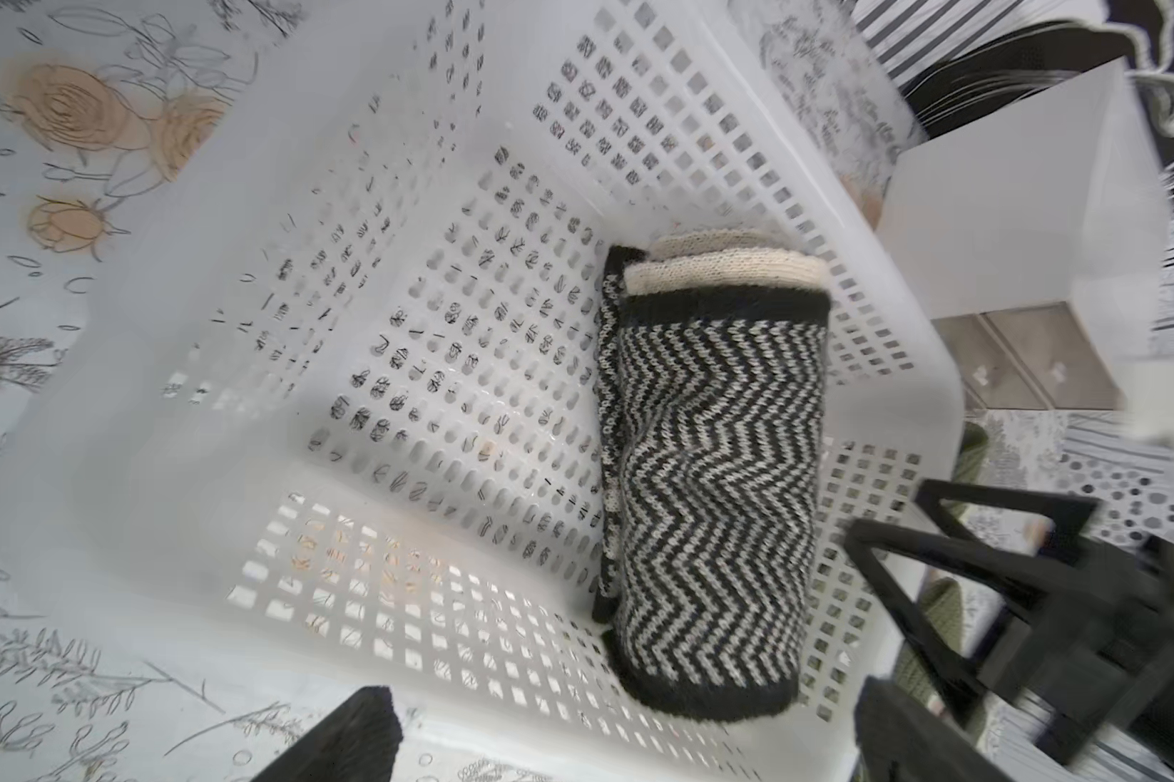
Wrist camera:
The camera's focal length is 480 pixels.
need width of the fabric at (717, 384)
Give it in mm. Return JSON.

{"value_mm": 115}

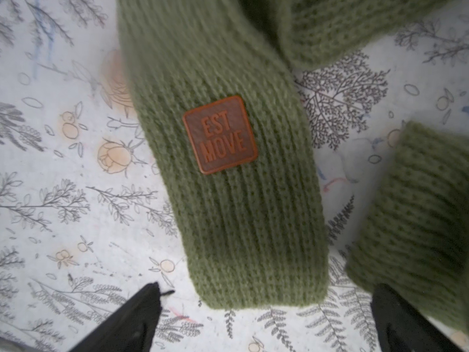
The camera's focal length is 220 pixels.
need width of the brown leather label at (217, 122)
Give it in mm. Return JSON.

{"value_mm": 29}

